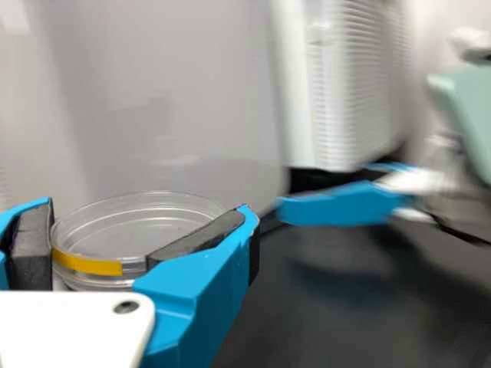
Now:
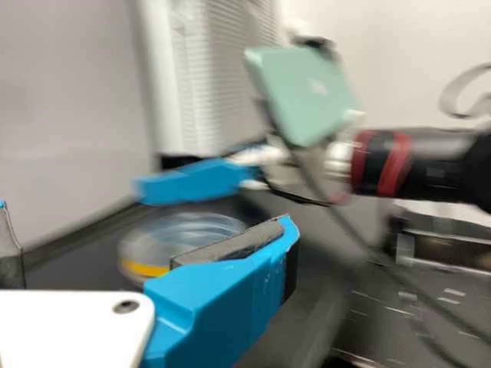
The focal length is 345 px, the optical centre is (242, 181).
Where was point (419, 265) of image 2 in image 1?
out of view
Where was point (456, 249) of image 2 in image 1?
out of view
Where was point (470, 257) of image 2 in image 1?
out of view
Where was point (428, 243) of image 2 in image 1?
out of view
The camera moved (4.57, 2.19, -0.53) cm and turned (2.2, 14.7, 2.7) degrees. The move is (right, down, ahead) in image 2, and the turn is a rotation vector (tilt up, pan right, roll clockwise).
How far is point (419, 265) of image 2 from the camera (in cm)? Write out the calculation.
In image 1: out of view, so can't triangulate
Depth: about 51.1 cm
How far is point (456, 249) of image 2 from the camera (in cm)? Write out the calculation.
In image 1: out of view, so can't triangulate
Depth: about 50.9 cm
